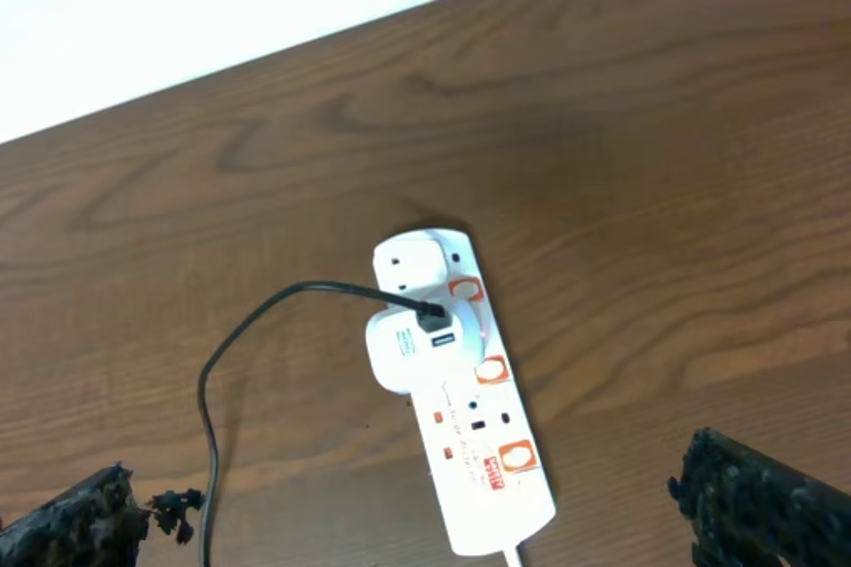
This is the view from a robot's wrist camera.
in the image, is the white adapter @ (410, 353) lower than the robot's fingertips no
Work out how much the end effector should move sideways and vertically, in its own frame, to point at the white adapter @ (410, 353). right by 1.2 centimeters, then down by 9.2 centimeters
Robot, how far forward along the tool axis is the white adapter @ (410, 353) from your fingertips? about 20.7 centimeters
